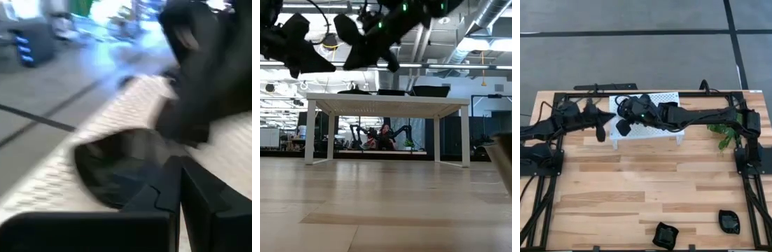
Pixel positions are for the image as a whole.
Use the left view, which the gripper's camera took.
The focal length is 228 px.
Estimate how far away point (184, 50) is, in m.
0.196
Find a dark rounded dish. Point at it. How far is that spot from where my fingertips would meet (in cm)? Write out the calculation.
Where the fingertips would meet: at (180, 168), depth ≈ 11.0 cm
Dark rounded dish: at (118, 162), depth ≈ 20.3 cm
Forward = object depth - fingertip depth = 20.3 - 11.0 = 9.3 cm
Right of the fingertips ≈ -4.7 cm
Down from the fingertips ≈ 1.2 cm
Distance = √(forward² + right² + down²) = √(9.3² + (-4.7)² + 1.2²) = 10.5 cm
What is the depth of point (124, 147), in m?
0.213
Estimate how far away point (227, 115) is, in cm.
12.9
